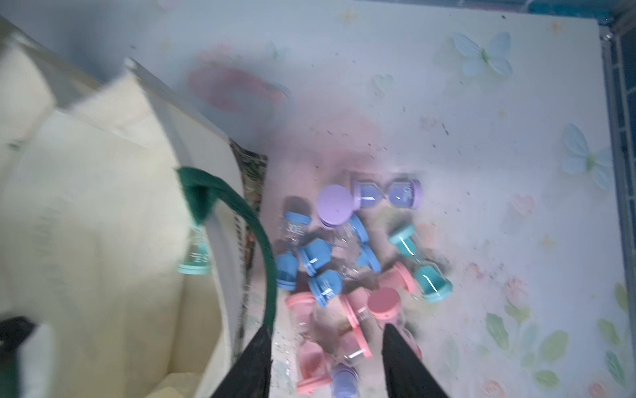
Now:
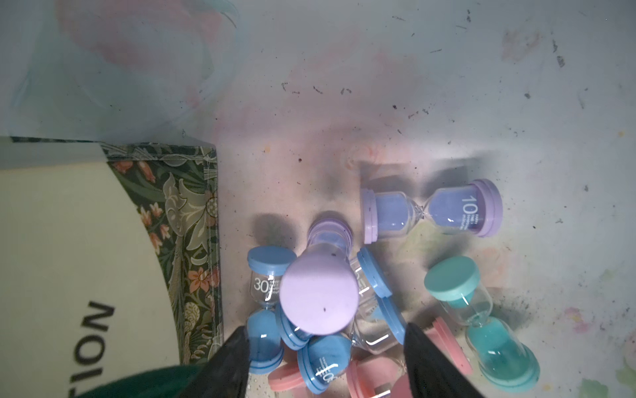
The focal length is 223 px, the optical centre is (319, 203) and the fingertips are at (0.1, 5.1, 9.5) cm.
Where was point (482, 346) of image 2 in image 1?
[421, 277]
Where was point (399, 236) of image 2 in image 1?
[372, 206]
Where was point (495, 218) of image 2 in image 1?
[420, 197]
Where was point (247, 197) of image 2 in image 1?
[282, 186]
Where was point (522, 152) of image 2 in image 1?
[435, 172]
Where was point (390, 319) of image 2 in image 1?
[369, 254]
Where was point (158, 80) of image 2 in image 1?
[240, 117]
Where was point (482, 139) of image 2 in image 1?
[415, 164]
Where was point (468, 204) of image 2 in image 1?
[406, 187]
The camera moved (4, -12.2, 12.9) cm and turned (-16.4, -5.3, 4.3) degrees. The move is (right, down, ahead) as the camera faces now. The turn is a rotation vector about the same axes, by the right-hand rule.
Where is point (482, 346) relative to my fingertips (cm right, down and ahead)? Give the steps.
Same point in image 1: (421, 277)
Lens distortion: small
Corrected for the turn = (421, 277) rotated by (16.4, 5.3, -4.3) degrees = (445, 204)
Parallax in y = 204 - 346 = -142 px
Pixels from centre = 204 - 203 = 1 px
Depth = (focal length * move down - pixels from centre * move ahead) / parallax = (223 * (-12.2) - 1 * 12.9) / (-142) = (-2720.6 - 12.9) / (-142) = -2733.5 / (-142) = 19.2 cm
Right of the camera: about 14.1 cm
Down from the camera: about 11.4 cm
From the fingertips = (right, down, depth) - fingertips = (14.1, 11.4, 19.2) - (0.1, 5.1, 9.5) = (14.0, 6.3, 9.7) cm
Is that point where the fingertips would close? no
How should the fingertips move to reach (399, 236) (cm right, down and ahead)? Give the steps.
Same point in image 1: (372, 206)
Lens distortion: small
Corrected for the turn = (372, 206) rotated by (16.4, 5.3, -4.3) degrees = (395, 135)
Parallax in y = 135 - 236 = -101 px
Pixels from centre = 135 - 203 = -68 px
Depth = (focal length * move down - pixels from centre * move ahead) / parallax = (223 * (-12.2) - (-68) * 12.9) / (-101) = (-2720.6 - (-877.2)) / (-101) = -1843.4 / (-101) = 18.3 cm
Right of the camera: about 6.6 cm
Down from the camera: about 2.5 cm
From the fingertips = (right, down, depth) - fingertips = (6.6, 2.5, 18.3) - (0.1, 5.1, 9.5) = (6.5, -2.6, 8.8) cm
Is that point where the fingertips would close? no
